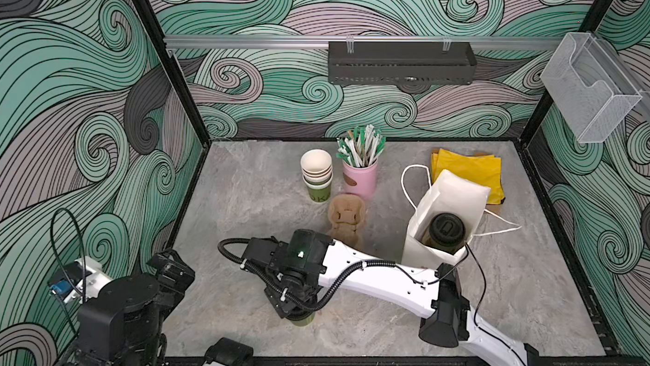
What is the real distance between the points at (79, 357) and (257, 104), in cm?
90.8
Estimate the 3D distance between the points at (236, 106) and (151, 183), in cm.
37.2
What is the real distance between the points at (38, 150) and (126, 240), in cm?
32.4
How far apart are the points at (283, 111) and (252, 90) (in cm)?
12.9
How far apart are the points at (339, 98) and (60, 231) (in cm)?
80.9
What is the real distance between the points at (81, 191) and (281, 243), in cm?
47.5
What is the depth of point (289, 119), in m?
1.23
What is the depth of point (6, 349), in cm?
55.4
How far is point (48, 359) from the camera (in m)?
0.63
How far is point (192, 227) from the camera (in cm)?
100.1
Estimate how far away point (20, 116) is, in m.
0.58
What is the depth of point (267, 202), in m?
1.06
